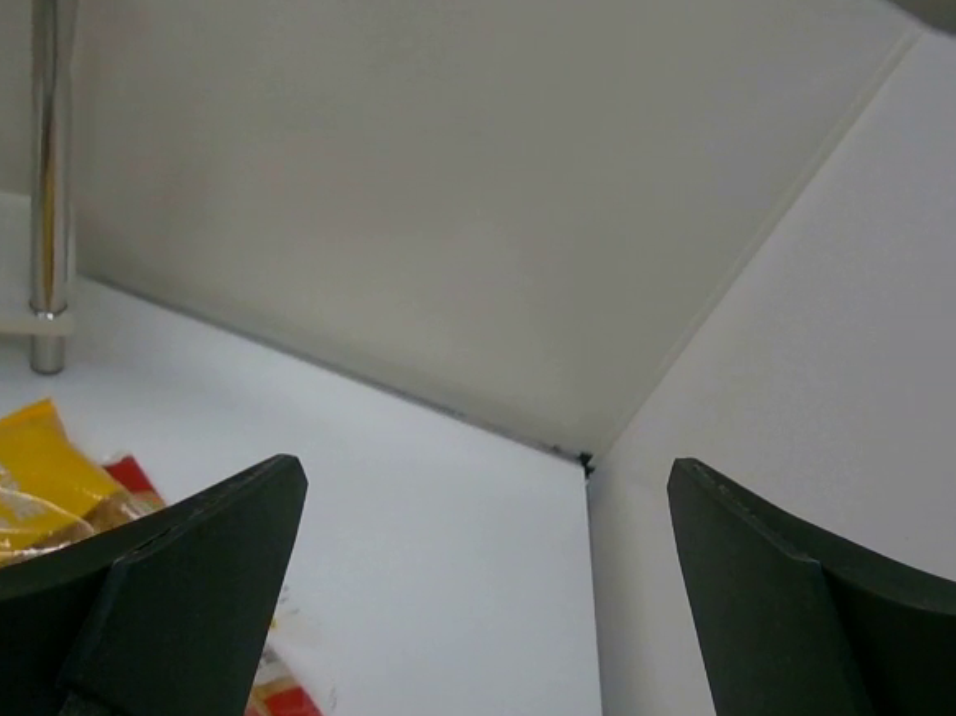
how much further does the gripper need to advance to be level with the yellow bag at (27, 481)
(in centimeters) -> About 14.0 cm.
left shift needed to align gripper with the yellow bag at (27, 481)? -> Yep.
